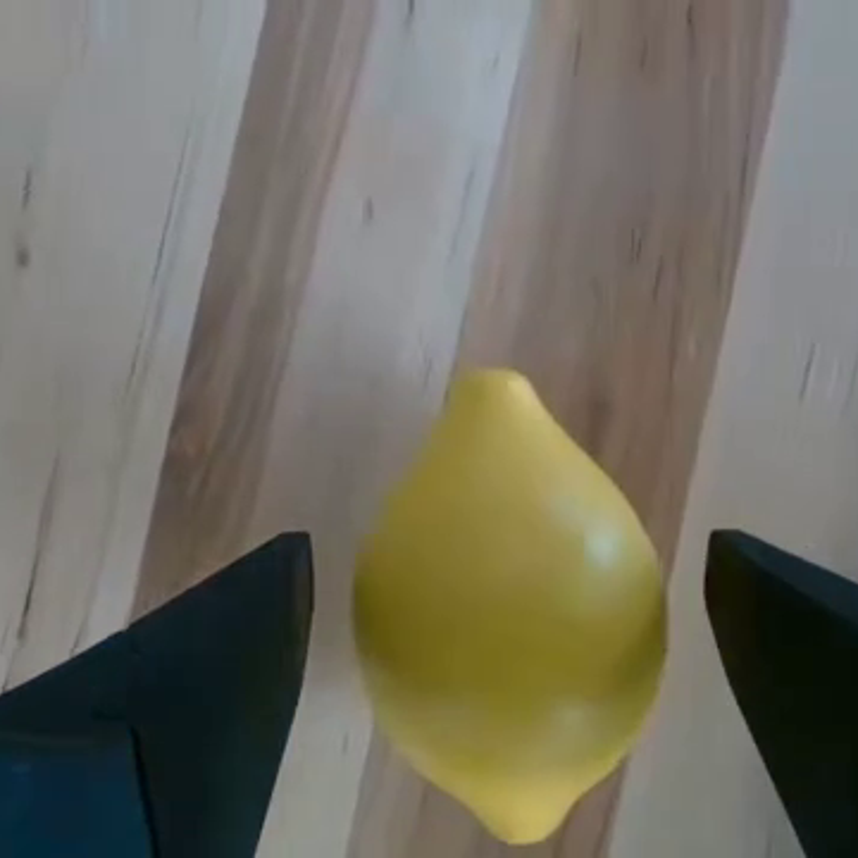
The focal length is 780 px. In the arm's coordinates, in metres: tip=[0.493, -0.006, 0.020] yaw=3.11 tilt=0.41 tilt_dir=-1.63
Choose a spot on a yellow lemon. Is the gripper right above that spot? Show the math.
Yellow lemon: pixel (508, 604)
Going straight down, the gripper lands at: (513, 562)
Offset right in the picture ≈ -0.002 m
Offset up in the picture ≈ -0.002 m
Picture right, in the arm's axes = (cos(yaw), sin(yaw)) = (cos(3.11), sin(3.11)) = (-1.000, 0.032)
Picture up, in the arm's axes = (-sin(yaw), cos(yaw)) = (-0.032, -1.000)
Move = offset right · picture right + offset up · picture up = -0.002 · (-1.000, 0.032) + (-0.002) · (-0.032, -1.000) = (0.002, 0.002) m
Target = tip + move = (0.493, -0.006) + (0.002, 0.002) = (0.495, -0.004) m
Length of the move = √(0.002² + 0.002²) = 0.003 m
Lined up (within 0.02 m)? 0.003 < 0.02, so yes
